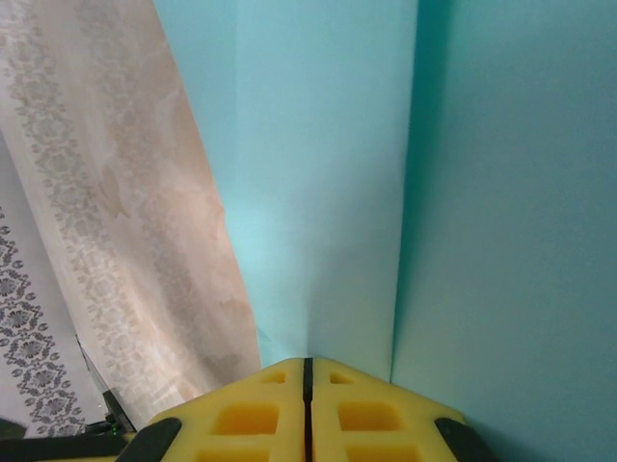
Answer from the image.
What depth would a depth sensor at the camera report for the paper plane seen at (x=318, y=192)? Around 78 mm.
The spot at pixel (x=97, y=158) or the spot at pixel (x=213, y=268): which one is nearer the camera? The spot at pixel (x=213, y=268).
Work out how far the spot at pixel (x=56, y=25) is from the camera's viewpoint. Around 176 mm.
